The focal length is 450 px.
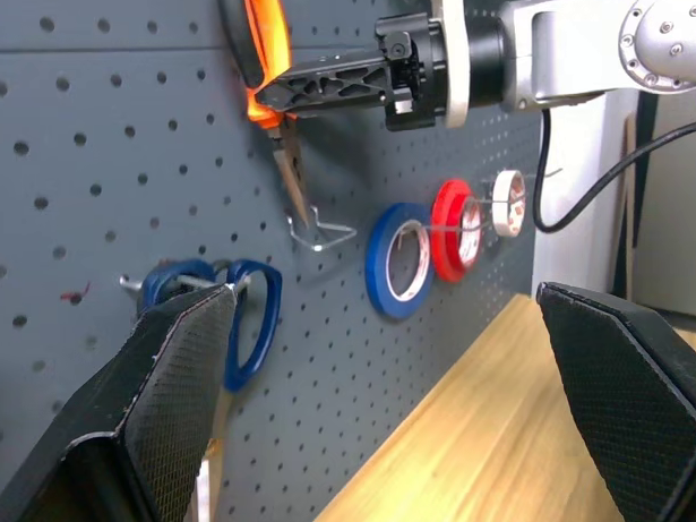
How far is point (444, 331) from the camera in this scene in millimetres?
544

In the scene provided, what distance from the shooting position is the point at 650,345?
0.230 feet

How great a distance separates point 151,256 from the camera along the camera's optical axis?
0.240 m

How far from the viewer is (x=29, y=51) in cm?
18.5

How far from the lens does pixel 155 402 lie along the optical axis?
0.066m

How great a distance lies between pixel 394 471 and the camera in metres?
0.433

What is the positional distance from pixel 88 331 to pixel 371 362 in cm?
26.4

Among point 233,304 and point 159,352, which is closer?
point 159,352

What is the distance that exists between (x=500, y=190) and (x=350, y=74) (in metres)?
0.385

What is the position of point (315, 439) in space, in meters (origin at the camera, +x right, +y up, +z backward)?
(-0.028, -0.153, -0.382)

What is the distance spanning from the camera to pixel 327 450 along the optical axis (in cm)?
39.8

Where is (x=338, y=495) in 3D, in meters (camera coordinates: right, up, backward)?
(-0.009, -0.219, -0.416)

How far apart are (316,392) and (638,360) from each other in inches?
12.75

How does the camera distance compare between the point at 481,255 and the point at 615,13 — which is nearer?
the point at 615,13

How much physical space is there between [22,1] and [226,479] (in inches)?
11.64

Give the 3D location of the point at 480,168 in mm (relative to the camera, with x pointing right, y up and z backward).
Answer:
(161, 113, -545)

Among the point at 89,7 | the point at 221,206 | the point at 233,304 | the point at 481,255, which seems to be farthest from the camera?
the point at 481,255

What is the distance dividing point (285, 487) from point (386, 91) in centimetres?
31.3

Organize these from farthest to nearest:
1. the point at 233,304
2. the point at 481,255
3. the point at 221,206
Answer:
the point at 481,255 > the point at 221,206 > the point at 233,304

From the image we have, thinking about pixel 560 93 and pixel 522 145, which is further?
pixel 522 145

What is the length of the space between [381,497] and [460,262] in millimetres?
252

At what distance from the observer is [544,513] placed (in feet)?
1.248

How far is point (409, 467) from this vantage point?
1.430 ft
